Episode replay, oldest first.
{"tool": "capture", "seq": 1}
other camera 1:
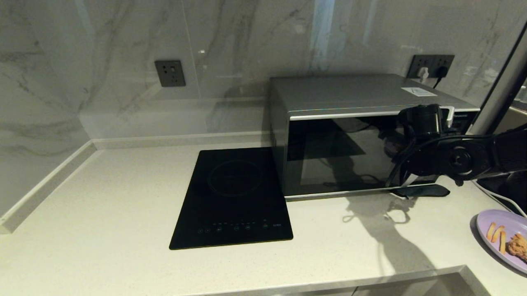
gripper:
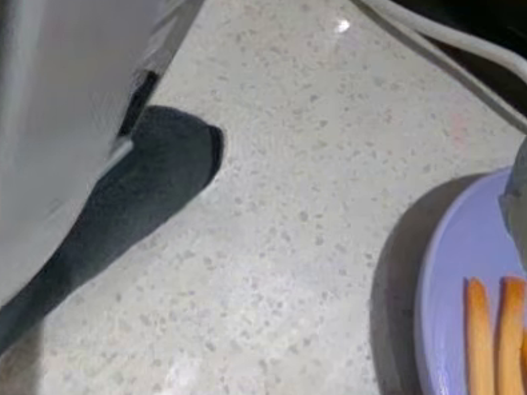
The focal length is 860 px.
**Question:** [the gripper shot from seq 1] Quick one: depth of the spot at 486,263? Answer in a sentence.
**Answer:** Measured from the camera, the spot at 486,263 is 0.362 meters away.

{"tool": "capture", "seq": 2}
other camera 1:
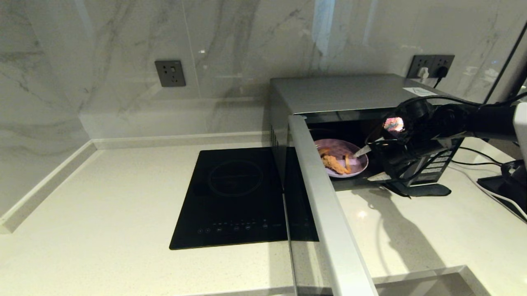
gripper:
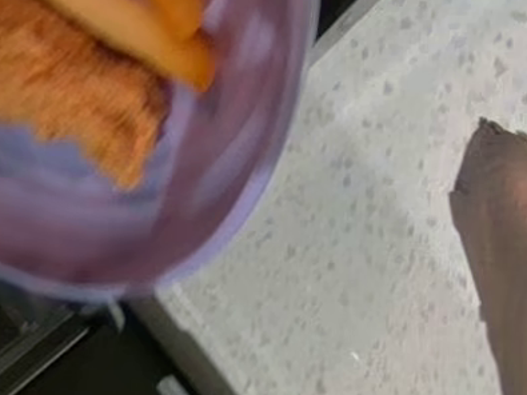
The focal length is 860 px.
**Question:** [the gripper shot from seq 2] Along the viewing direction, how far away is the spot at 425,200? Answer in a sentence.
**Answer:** The estimated depth of the spot at 425,200 from the camera is 0.229 meters.

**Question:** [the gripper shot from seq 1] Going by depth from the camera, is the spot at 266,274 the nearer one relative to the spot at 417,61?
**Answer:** yes

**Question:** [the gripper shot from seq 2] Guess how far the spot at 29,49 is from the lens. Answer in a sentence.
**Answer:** The distance between the camera and the spot at 29,49 comes out to 0.171 meters.

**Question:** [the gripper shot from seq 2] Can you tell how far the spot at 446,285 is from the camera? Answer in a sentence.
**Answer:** In camera coordinates, the spot at 446,285 has a depth of 0.237 meters.

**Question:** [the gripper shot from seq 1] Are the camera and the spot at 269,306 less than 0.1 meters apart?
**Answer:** no

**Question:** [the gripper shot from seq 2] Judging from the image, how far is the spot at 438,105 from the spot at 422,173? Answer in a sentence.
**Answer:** Between the spot at 438,105 and the spot at 422,173, the distance is 0.019 meters.

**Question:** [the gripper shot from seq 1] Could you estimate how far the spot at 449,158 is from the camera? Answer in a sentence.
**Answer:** Relative to the camera, the spot at 449,158 sits at a depth of 0.388 meters.

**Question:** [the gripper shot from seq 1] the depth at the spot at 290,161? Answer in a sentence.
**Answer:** The camera sees the spot at 290,161 at a depth of 0.357 meters.

